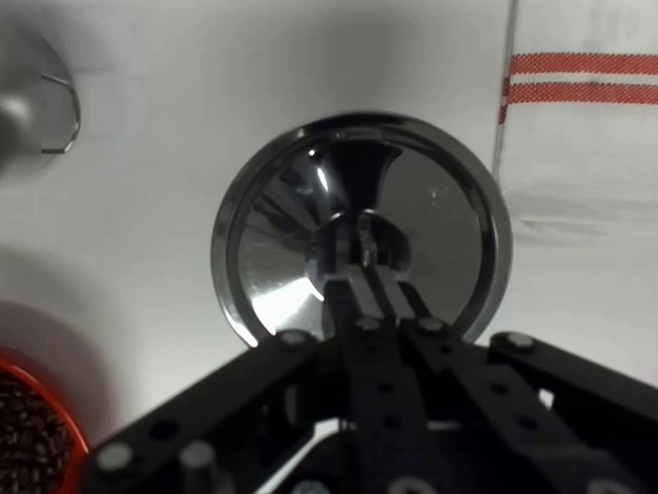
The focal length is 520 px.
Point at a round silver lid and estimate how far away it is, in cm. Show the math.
Position in the image: (374, 165)
Endpoints: (213, 231), (509, 224)
Apparent span = sqrt((509 - 213)^2 + (231 - 224)^2) = 296 px
Physical span: about 10.1 cm
Distance from the camera = focal length * physical span / apparent span = 520 * 10.1 / 296 = 17.7 cm
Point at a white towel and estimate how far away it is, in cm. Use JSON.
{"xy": [609, 167], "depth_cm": 29.2}
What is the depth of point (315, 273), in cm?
18.2
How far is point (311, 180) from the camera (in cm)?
17.6
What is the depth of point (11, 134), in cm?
22.4
